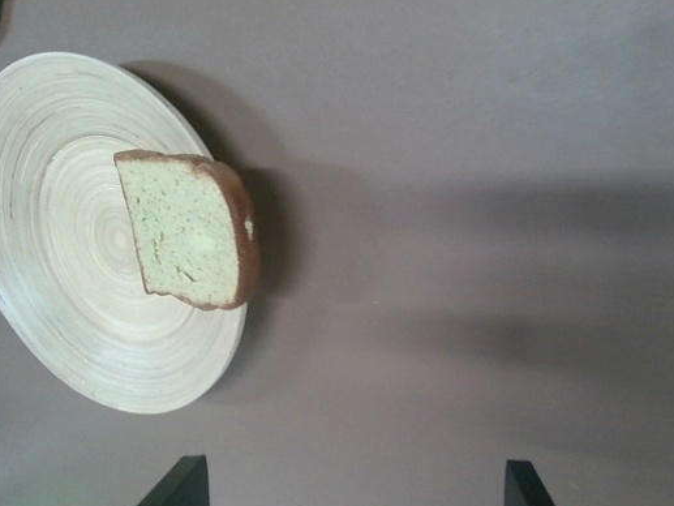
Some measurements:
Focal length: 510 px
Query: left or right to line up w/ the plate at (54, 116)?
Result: left
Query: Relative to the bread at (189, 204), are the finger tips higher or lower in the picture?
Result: lower
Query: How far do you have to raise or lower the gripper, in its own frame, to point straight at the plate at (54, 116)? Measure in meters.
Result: up by 0.169 m
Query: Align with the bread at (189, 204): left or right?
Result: left
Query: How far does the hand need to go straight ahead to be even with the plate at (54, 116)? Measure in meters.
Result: 0.265 m
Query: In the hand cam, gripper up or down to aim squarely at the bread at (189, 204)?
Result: up
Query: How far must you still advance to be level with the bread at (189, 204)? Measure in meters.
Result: 0.197 m
